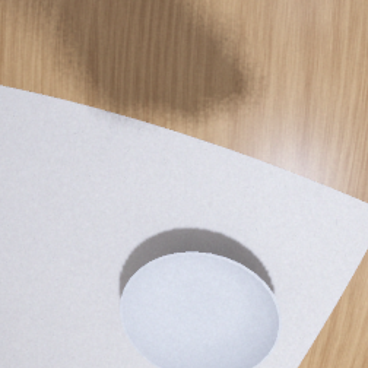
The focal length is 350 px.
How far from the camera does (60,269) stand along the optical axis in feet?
1.29

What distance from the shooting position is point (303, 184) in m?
0.32

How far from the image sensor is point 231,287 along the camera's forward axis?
354 mm

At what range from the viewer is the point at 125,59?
315 millimetres

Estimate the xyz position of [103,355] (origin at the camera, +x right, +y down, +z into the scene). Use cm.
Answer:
(-12.0, 22.4, 42.3)

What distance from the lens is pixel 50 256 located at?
390 mm

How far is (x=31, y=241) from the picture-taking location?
1.277 feet

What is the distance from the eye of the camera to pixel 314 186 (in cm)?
31.4

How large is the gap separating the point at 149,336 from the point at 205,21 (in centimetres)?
33.7

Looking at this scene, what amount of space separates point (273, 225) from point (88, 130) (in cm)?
20.9

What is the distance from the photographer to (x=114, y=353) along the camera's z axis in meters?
0.42

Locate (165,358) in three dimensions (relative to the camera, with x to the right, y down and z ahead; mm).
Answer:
(-28, 202, 371)

